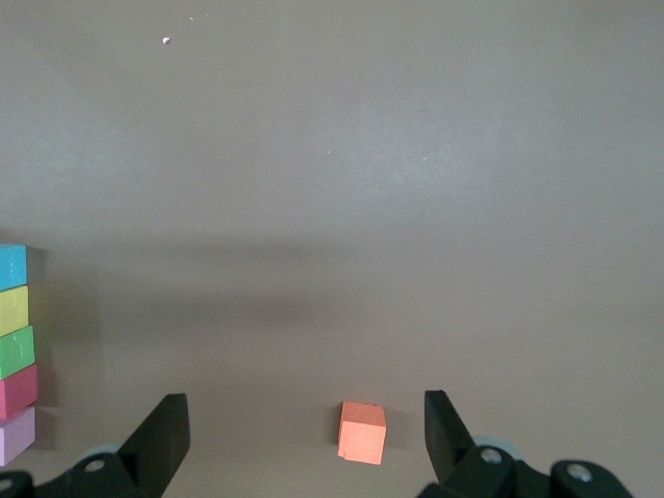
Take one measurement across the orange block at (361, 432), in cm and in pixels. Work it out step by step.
True span ≈ 6.1 cm
Edges: (340, 430), (383, 435)
Span in the image = sqrt((383 - 340)^2 + (435 - 430)^2) = 43 px
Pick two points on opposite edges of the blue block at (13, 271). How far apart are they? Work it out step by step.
True span ≈ 6.0 cm
Edges: (13, 246), (13, 287)
Span in the image = 287 - 246 = 41 px
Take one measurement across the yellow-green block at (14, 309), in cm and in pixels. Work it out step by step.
True span ≈ 6.3 cm
Edges: (14, 288), (14, 331)
Span in the image = 331 - 288 = 43 px
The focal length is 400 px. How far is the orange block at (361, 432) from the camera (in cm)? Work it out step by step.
Distance from the camera = focal length * true span / span in the image = 400 * 6.1 / 43 = 56.7 cm
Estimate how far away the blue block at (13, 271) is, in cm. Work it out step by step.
Distance from the camera = focal length * true span / span in the image = 400 * 6.0 / 41 = 58.5 cm
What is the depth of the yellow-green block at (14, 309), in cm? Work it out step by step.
Distance from the camera = focal length * true span / span in the image = 400 * 6.3 / 43 = 58.6 cm
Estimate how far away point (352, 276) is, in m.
0.59
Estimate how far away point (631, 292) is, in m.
0.58
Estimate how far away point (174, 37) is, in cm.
54.7
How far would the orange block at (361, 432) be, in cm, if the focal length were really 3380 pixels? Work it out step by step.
Distance from the camera = focal length * true span / span in the image = 3380 * 6.1 / 43 = 479.5 cm
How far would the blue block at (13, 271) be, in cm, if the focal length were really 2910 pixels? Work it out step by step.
Distance from the camera = focal length * true span / span in the image = 2910 * 6.0 / 41 = 425.9 cm
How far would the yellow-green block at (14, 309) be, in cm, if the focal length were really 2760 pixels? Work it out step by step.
Distance from the camera = focal length * true span / span in the image = 2760 * 6.3 / 43 = 404.4 cm
